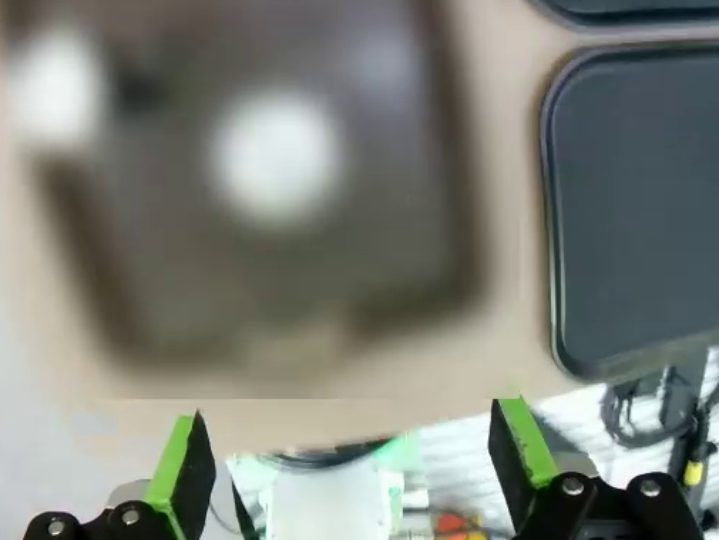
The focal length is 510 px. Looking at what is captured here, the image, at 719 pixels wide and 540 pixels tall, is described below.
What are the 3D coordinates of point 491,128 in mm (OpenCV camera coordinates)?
(88, -93, 324)

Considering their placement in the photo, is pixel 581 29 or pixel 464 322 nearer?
pixel 581 29

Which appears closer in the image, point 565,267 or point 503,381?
point 565,267

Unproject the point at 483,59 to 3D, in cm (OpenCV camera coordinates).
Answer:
(8.0, -13.5, 30.5)

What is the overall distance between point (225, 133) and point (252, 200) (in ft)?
0.158

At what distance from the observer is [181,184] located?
1.072 feet

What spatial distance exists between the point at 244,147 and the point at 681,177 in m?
0.325

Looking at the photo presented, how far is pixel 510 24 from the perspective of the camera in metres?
0.297

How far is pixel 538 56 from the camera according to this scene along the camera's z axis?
0.305 meters

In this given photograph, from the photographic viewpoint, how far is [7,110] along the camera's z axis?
0.973 feet

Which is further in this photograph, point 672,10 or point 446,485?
point 446,485

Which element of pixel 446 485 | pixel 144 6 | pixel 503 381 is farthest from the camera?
pixel 446 485

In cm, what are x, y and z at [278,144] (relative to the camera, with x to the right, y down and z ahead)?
(-5.2, -8.1, 32.0)

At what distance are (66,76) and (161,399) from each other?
0.266 meters

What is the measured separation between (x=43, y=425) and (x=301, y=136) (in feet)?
3.714

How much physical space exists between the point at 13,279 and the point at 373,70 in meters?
0.320

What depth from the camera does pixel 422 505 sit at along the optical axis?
0.635 m

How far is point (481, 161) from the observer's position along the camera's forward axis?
0.332 meters

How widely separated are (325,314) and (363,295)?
0.031m

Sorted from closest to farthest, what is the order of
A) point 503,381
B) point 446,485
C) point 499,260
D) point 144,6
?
point 144,6, point 499,260, point 503,381, point 446,485

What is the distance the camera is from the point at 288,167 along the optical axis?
0.326m

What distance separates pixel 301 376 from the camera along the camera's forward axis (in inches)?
15.50

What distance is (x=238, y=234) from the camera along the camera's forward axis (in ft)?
1.126
